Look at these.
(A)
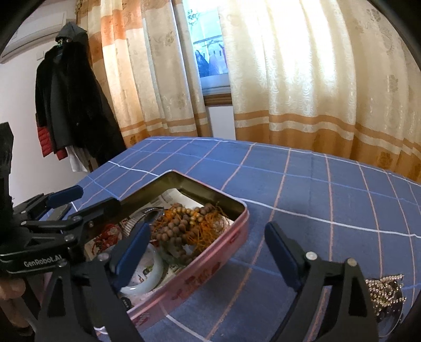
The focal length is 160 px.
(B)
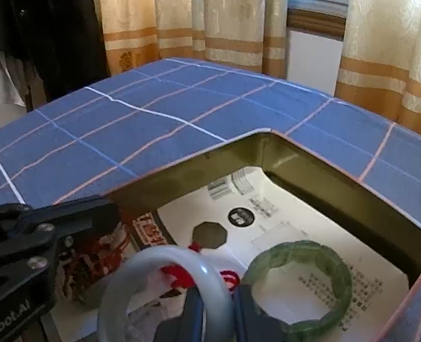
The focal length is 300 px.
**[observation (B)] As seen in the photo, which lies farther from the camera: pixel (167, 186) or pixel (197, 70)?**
pixel (197, 70)

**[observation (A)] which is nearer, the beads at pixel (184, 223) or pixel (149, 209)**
beads at pixel (184, 223)

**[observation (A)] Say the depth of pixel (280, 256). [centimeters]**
7.8

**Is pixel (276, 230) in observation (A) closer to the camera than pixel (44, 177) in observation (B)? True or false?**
true

